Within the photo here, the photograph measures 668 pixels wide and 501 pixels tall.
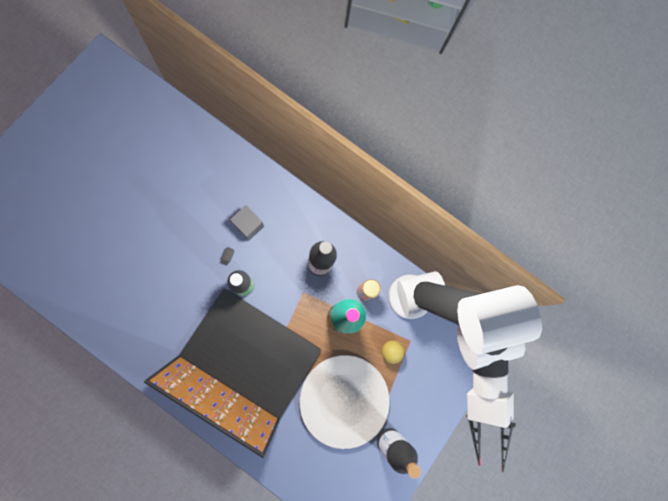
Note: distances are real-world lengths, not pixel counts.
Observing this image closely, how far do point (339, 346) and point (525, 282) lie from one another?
584mm

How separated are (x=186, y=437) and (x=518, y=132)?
86.58 inches

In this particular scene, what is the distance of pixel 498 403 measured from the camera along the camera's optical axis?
1030mm

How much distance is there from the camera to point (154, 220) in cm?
145.1

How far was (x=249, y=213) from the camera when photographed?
4.610 feet

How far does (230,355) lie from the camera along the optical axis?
139.0 cm

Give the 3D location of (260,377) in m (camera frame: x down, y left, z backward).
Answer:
(0.373, 0.216, -1.387)

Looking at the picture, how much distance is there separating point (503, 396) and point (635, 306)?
1745 millimetres

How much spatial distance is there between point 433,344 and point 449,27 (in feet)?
5.441

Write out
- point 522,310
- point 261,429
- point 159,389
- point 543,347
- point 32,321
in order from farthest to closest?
point 543,347 > point 32,321 > point 261,429 > point 159,389 > point 522,310

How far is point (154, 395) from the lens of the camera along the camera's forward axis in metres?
1.369

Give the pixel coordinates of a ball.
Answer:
(392, 351)

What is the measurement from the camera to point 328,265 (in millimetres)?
1271

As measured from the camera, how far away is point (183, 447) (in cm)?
209.3

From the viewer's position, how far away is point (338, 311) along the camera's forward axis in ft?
3.920

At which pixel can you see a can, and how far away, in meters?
(368, 290), 1.332 meters

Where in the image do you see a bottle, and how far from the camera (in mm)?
(346, 316), 1139 mm

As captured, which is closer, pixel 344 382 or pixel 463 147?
pixel 344 382

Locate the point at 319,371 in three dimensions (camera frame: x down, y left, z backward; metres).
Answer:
(0.359, 0.043, -1.401)

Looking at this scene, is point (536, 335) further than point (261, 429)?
No
